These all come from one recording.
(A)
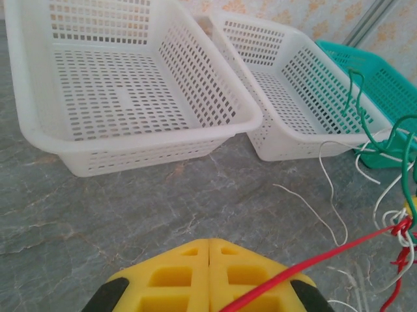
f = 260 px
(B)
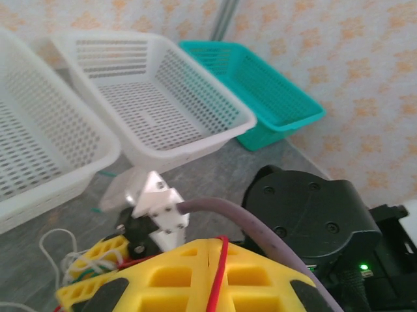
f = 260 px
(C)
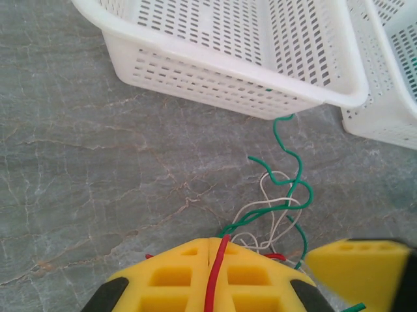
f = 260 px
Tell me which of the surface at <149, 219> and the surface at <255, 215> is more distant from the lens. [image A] The surface at <255, 215>.
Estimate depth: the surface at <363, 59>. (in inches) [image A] Around 27.5 inches.
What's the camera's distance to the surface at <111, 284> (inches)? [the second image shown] Around 2.4 inches.
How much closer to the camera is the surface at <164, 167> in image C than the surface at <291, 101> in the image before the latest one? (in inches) 18.1 inches.
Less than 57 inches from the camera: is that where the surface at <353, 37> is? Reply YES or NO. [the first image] YES.
